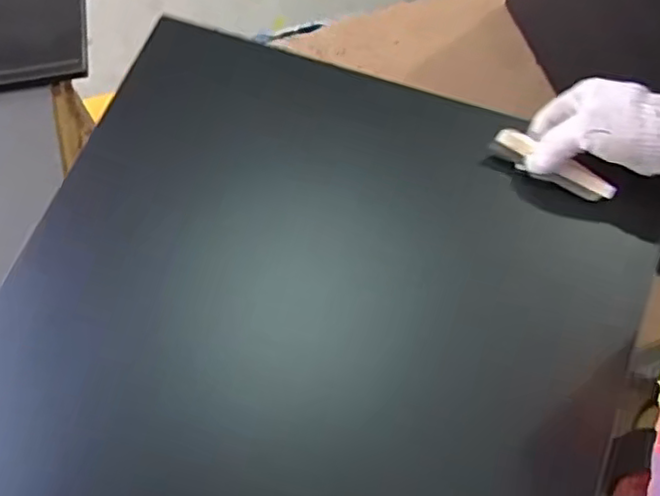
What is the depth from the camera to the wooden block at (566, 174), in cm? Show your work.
Opposite edges: (494, 136), (612, 198)
Real size parallel to the image plane ≈ 11.0 cm
Size in pixels = sqrt((612 - 494)^2 + (198 - 136)^2) = 133 px
Focal length ≈ 610 px
Depth = focal length * real size / size in pixels = 610 * 11.0 / 133 = 50.5 cm
